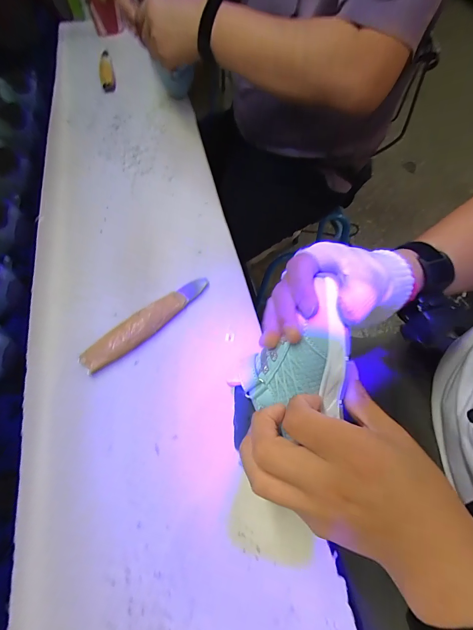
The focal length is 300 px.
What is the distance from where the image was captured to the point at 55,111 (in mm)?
582

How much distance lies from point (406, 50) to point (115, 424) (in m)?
0.559

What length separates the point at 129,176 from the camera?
49.4 cm

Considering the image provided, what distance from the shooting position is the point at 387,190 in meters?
1.675

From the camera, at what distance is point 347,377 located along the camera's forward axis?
24.9 centimetres

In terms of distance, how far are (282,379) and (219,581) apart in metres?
0.169

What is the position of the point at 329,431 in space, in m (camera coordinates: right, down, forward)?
(0.059, 0.074, 0.192)

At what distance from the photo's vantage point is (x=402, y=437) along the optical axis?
0.215 m

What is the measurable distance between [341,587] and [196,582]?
0.117m

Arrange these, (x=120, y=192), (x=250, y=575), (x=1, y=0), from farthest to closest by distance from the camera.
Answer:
(x=1, y=0), (x=120, y=192), (x=250, y=575)

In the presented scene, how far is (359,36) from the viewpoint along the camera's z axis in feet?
1.214

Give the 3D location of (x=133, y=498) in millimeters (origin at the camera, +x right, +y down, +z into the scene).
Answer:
(-92, 163, 270)

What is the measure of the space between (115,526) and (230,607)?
11.2cm

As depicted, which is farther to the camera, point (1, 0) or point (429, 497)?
point (1, 0)

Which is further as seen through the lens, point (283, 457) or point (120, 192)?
point (120, 192)

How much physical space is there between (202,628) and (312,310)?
0.838 feet

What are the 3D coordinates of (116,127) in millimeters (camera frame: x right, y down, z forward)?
(-224, -349, 566)

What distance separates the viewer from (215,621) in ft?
0.763

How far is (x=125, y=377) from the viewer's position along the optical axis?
0.322 metres

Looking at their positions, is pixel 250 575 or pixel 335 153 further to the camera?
pixel 335 153

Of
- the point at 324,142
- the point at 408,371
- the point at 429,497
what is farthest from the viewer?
the point at 324,142

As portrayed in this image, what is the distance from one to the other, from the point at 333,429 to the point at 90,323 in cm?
29.4

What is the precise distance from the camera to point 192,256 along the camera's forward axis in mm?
405
